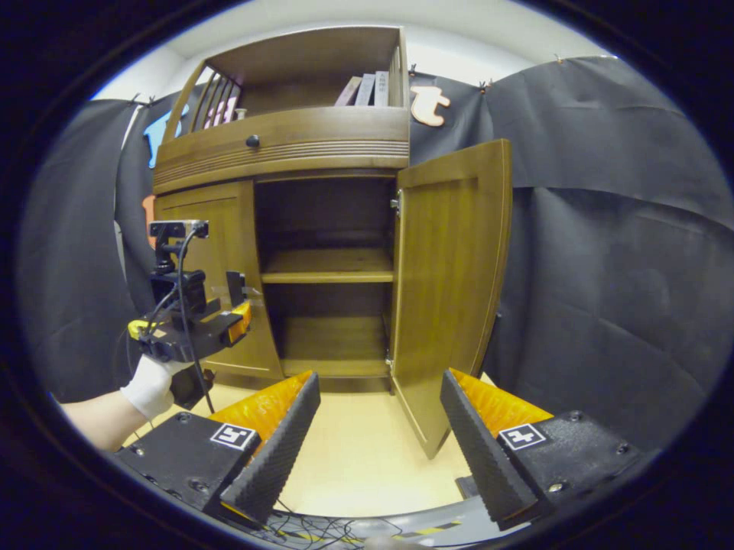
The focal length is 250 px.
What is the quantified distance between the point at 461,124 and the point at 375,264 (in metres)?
0.959

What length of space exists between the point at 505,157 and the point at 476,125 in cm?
113.2

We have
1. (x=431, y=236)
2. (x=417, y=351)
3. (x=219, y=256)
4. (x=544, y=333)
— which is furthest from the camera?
(x=544, y=333)

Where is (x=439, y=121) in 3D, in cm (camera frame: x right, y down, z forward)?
(31.3, -79.2, 85.7)

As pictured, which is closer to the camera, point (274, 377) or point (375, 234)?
point (274, 377)

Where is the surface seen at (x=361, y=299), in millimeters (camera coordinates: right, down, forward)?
(-21, 99, 871)

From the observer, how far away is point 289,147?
368 millimetres

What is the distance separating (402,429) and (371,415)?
0.295 feet

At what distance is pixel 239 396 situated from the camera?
0.542 meters

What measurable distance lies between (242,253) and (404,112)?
43.9cm

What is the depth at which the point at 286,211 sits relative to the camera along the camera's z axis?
28.98 inches

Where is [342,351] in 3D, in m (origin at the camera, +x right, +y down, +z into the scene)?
(-0.069, 0.242, 0.642)

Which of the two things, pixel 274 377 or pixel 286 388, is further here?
pixel 274 377

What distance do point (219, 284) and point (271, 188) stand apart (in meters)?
0.423

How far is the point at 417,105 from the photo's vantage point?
81.2 centimetres

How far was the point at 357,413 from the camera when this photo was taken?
20.30 inches

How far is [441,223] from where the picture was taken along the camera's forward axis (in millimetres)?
257

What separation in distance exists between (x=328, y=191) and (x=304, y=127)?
0.374 meters

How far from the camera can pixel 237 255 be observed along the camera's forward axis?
0.434 meters

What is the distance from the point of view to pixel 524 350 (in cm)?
78.4

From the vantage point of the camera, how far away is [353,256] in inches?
23.94

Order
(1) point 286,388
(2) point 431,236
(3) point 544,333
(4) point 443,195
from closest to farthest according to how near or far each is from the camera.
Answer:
(1) point 286,388 → (4) point 443,195 → (2) point 431,236 → (3) point 544,333

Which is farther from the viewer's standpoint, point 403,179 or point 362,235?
point 362,235
